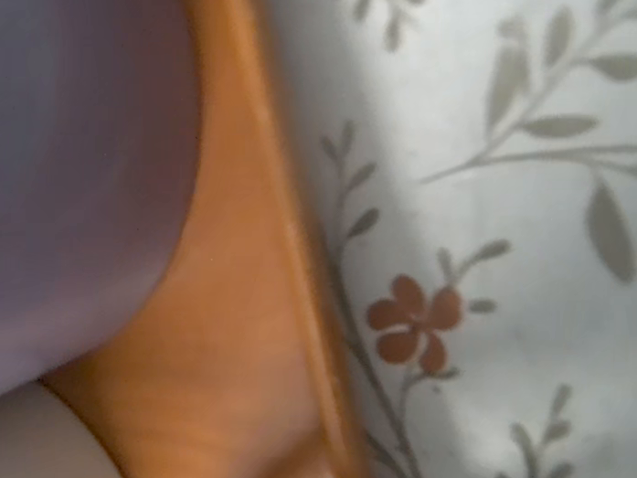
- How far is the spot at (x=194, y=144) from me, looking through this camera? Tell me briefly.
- Looks like 90 mm.
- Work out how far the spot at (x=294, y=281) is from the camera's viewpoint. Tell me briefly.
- The depth is 86 mm.
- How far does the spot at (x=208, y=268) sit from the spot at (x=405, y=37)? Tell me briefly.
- Estimated: 41 mm.
